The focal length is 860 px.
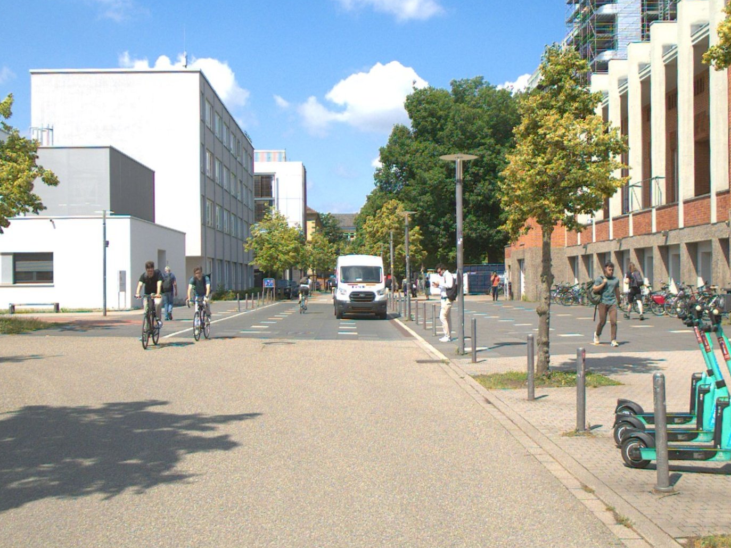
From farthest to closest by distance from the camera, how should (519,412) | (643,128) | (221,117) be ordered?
(221,117) > (643,128) > (519,412)

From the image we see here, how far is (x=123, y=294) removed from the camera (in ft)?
139

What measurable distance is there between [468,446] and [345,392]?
3.65 m

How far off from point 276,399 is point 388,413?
1.69 metres

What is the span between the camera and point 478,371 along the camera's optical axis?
14.0 metres

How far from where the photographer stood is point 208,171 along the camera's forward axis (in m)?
66.1

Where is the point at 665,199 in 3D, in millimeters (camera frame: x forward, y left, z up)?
(36321, -12558, 2959)

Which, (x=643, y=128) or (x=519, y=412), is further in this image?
(x=643, y=128)

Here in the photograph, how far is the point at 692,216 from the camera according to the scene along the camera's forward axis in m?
32.6

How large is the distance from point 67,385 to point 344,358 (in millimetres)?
5723

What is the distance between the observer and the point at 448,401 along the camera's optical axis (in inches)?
421

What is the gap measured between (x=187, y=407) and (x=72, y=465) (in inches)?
118

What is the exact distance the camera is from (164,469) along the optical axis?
682 cm

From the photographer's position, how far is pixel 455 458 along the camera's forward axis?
7.37 metres

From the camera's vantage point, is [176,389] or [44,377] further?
[44,377]

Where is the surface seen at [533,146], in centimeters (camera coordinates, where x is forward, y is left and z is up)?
(1253, -244, 177)

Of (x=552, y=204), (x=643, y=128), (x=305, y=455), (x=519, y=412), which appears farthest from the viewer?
(x=643, y=128)

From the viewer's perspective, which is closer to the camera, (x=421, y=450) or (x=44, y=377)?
(x=421, y=450)

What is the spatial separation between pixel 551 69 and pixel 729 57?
7815mm

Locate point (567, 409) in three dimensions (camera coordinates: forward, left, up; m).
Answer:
(9.85, -2.30, -1.48)

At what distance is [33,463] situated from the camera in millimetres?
6872

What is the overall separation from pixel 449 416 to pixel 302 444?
228 centimetres

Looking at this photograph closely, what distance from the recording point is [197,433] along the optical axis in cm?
819
